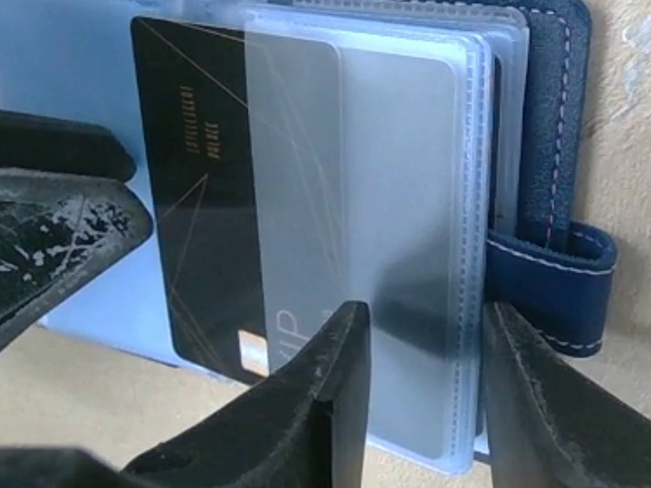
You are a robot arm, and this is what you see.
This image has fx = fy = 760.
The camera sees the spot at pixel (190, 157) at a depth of 170 millimeters.
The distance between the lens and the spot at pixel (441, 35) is 126 millimeters.
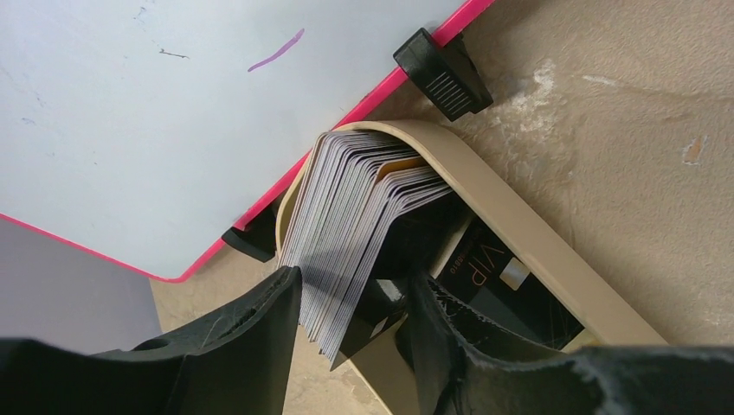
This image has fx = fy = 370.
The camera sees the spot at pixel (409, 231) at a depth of 122 millimeters.
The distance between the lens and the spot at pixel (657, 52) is 116 millimeters.
